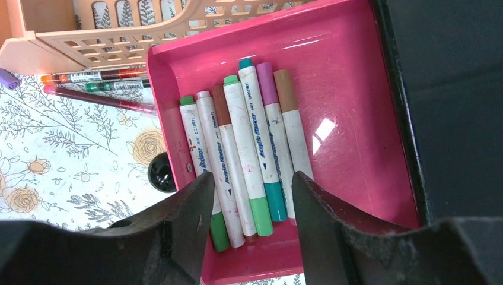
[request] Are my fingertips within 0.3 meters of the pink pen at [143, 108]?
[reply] yep
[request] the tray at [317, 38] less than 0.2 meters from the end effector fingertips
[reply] yep
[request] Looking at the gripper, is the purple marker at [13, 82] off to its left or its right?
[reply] left
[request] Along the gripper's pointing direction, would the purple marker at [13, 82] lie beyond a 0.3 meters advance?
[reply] nope
